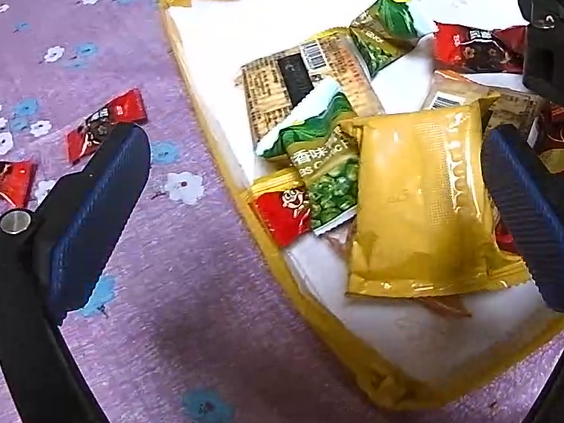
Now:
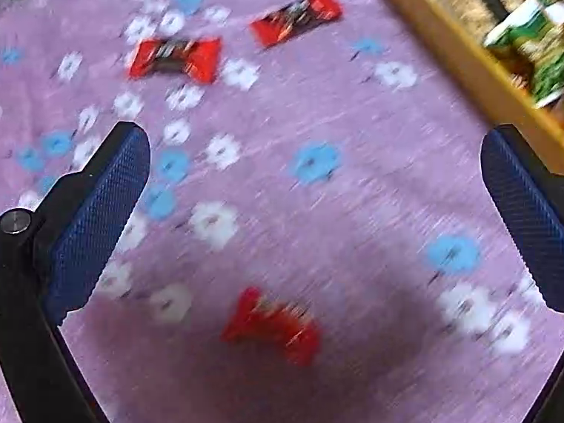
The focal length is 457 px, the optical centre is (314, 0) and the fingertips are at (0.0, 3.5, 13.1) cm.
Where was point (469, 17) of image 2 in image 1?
[262, 108]
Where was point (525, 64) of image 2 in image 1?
[300, 179]
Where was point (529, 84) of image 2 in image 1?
[309, 205]
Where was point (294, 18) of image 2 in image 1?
[94, 129]
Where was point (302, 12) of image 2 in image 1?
[103, 121]
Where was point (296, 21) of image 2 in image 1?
[95, 131]
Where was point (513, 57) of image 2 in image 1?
[291, 167]
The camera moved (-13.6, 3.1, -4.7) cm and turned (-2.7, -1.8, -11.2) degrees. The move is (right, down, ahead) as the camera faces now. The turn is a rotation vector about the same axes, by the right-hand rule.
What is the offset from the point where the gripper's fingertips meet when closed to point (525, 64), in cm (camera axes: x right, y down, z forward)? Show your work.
Match in image 1: (300, 179)
Lens distortion: too large to triangulate
Depth by eye ≈ 24.3 cm
Right of the camera ≈ 12.3 cm
Down from the camera ≈ 3.7 cm
Offset = (right, down, depth) - fingertips = (12.3, 3.7, 24.3) - (0.0, 3.5, 13.1) = (12.3, 0.2, 11.2) cm
Between the fingers? no
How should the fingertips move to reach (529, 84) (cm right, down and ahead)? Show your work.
Match in image 1: (309, 205)
Lens distortion: too large to triangulate
Depth by eye ≈ 23.8 cm
Right of the camera ≈ 12.3 cm
Down from the camera ≈ 4.8 cm
Offset = (right, down, depth) - fingertips = (12.3, 4.8, 23.8) - (0.0, 3.5, 13.1) = (12.3, 1.3, 10.7) cm
Between the fingers? no
